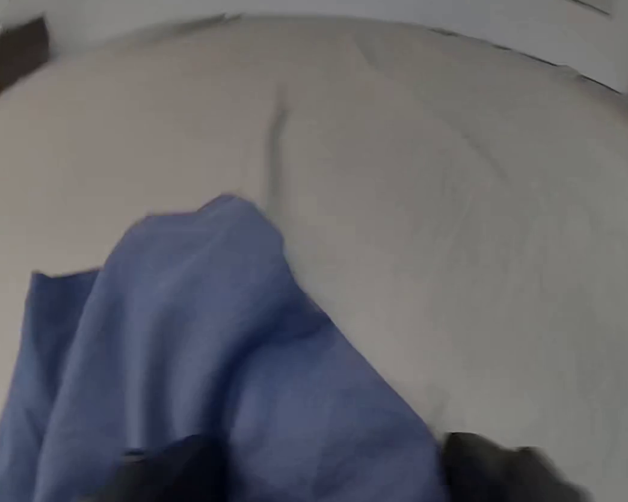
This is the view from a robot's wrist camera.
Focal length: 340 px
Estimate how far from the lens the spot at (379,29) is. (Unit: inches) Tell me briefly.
The depth is 29.0 inches.
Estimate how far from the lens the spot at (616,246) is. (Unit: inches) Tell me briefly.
The depth is 6.1 inches.
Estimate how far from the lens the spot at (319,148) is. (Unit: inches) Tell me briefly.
The depth is 9.5 inches.
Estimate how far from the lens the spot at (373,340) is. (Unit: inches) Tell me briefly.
The depth is 4.9 inches.
